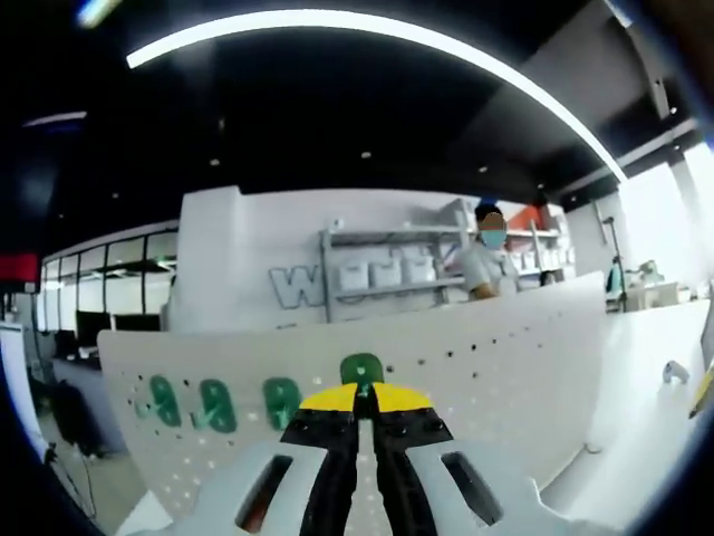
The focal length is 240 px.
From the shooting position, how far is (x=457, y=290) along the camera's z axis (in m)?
2.771

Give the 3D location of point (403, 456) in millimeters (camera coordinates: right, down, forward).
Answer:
(12, 51, 51)

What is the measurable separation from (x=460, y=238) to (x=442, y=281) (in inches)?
30.38

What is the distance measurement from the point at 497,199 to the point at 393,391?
4.138 meters

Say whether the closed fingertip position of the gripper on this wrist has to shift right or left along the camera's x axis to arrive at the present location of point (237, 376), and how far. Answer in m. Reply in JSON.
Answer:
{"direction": "left", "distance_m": 0.083}

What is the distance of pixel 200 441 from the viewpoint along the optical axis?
0.118 meters

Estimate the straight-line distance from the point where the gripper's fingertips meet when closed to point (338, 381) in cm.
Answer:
3.9

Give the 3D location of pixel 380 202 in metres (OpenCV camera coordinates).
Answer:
(0.258, -0.891, 2.899)

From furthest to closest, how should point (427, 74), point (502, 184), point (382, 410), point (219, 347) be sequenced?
point (502, 184), point (427, 74), point (219, 347), point (382, 410)

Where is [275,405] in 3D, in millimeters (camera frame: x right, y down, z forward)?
(-60, 92, 139)

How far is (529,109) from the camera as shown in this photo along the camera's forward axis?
158.6cm

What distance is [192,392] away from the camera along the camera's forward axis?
0.412 ft

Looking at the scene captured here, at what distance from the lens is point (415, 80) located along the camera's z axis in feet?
4.650

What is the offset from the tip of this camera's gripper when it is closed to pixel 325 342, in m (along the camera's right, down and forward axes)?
(-0.021, -0.004, 0.030)

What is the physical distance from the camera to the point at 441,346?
17.1 centimetres

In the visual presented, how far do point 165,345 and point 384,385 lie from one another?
0.519ft

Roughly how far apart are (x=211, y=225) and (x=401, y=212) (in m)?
2.279

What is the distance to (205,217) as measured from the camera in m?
2.145

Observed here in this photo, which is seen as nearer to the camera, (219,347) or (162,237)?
(219,347)

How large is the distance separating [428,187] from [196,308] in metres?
3.123

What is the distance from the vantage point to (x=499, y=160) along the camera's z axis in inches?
95.51

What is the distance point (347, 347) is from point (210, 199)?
2.777 meters

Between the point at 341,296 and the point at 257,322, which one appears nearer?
the point at 341,296

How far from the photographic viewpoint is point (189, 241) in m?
2.055

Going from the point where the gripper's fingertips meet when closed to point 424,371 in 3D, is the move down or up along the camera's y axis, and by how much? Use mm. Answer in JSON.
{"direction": "down", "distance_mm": 24}

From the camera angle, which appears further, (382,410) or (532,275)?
(532,275)

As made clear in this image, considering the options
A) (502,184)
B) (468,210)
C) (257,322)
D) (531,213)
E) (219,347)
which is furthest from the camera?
(531,213)
